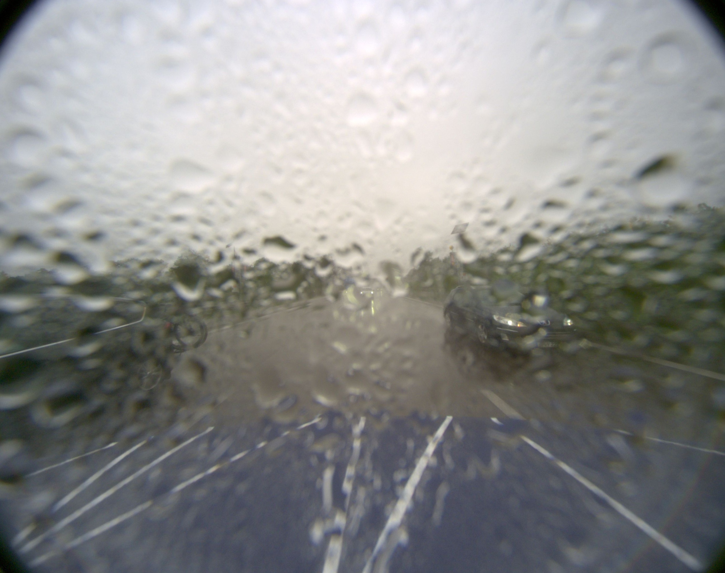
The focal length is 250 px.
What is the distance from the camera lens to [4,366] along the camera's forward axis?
267 cm

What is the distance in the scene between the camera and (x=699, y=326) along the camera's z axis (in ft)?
16.1

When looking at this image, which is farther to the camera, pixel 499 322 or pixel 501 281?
pixel 501 281

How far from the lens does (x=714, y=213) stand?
2114cm

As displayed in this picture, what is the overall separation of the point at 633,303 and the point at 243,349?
10.5 metres

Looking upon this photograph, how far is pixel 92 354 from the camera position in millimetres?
3063

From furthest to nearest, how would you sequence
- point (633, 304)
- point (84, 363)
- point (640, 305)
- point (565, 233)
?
point (565, 233) > point (633, 304) > point (640, 305) > point (84, 363)

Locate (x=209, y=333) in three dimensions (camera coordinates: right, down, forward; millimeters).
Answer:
(-3197, 908, 5255)

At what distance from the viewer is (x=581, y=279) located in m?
8.24

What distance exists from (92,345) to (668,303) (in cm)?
1076

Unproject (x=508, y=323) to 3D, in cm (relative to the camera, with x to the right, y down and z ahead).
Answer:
(423, 99, 746)

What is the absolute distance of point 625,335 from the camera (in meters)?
6.40

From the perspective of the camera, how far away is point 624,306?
687cm

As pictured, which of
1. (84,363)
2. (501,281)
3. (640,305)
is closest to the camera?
(84,363)

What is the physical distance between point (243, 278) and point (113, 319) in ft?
67.1

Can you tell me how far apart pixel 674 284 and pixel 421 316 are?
8508 millimetres

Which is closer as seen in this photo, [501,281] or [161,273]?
[501,281]

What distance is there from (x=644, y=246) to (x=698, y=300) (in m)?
30.7

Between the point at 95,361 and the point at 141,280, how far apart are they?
65.2 feet

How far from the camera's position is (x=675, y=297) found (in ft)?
17.4

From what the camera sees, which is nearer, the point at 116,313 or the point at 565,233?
the point at 116,313

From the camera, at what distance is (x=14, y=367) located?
2666 millimetres

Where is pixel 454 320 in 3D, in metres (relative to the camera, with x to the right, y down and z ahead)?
(2.91, 1.01, 8.20)
